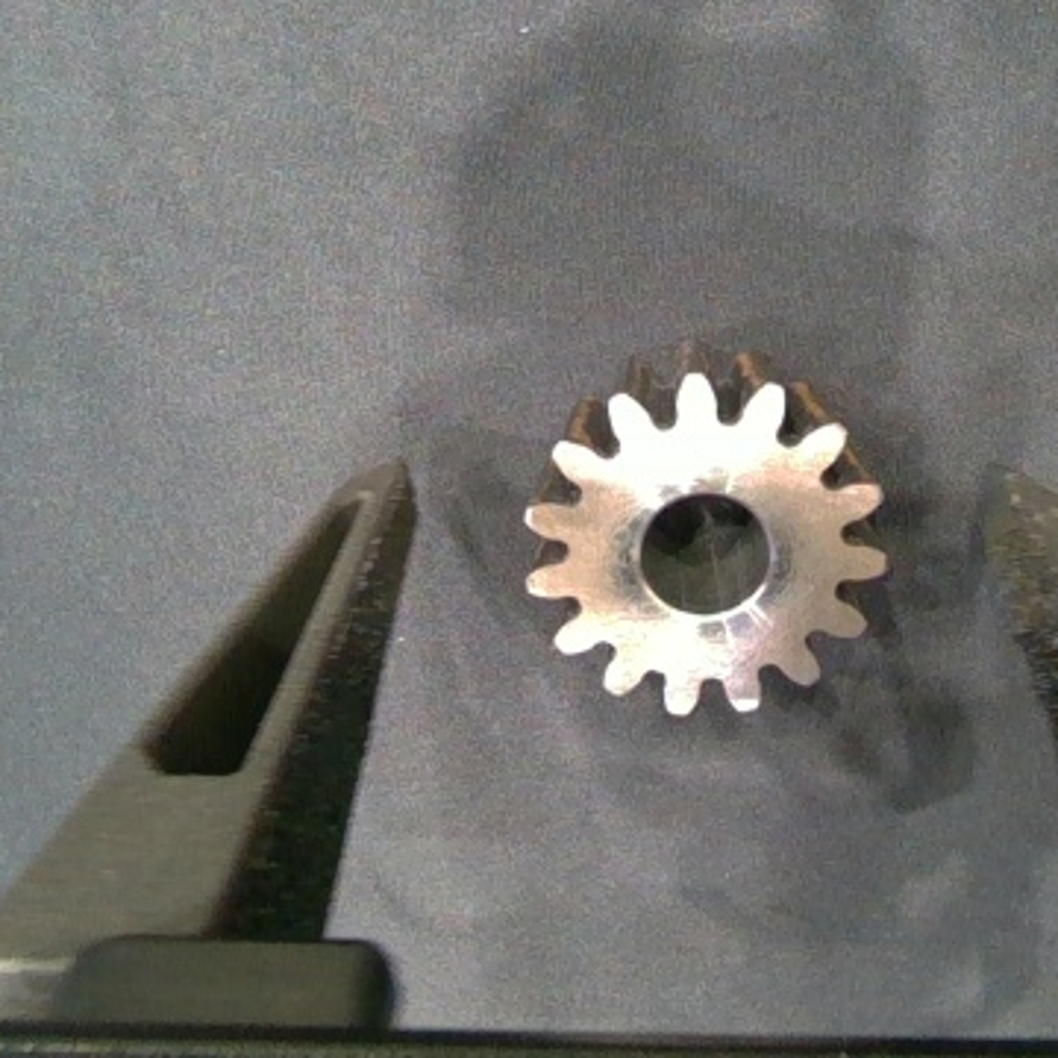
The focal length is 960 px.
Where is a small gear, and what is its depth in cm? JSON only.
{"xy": [686, 589], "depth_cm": 11.9}
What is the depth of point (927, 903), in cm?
15.9
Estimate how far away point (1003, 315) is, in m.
0.126
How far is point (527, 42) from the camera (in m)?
0.117
